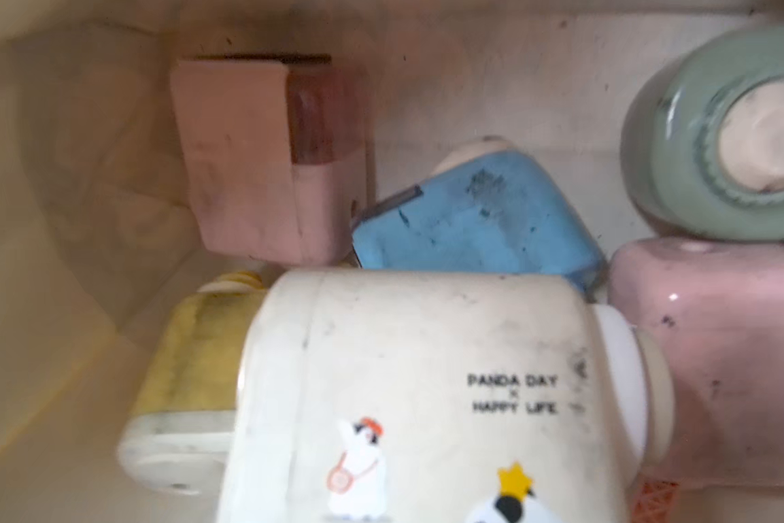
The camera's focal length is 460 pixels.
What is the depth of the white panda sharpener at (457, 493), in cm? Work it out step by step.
Real span: about 6.3 cm
Edges: (219, 493), (625, 493)
Apparent span = 625 - 219 = 406 px
Distance = focal length * real span / apparent span = 460 * 6.3 / 406 = 7.1 cm
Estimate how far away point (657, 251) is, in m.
0.147
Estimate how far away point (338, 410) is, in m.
0.076
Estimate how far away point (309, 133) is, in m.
0.182
